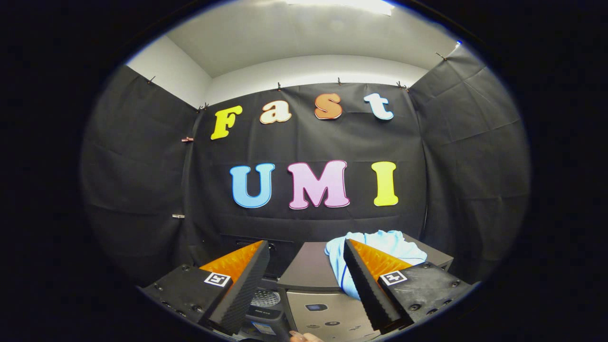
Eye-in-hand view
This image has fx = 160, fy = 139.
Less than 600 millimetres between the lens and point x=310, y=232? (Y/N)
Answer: N
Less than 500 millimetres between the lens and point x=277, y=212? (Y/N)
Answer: N
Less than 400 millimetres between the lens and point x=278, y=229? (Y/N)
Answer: N
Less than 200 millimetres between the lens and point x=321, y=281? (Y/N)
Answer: N
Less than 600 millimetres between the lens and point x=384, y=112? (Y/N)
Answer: N
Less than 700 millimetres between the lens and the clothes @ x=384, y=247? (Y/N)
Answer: Y
